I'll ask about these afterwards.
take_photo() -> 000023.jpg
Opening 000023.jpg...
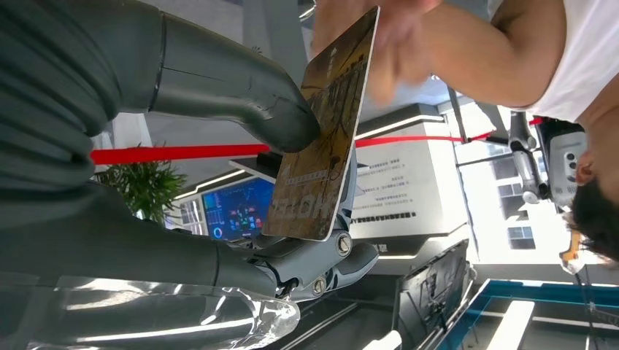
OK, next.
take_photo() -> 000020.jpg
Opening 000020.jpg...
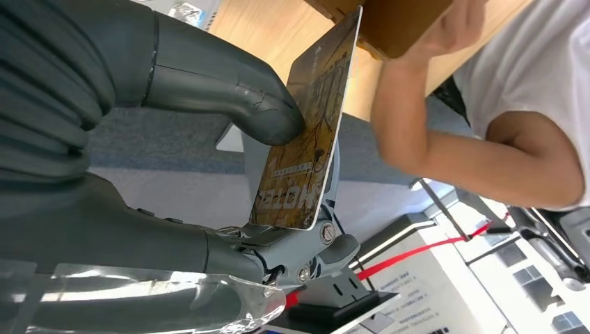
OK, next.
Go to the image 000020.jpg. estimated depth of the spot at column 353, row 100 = 43 cm
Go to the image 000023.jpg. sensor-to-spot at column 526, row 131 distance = 154 cm
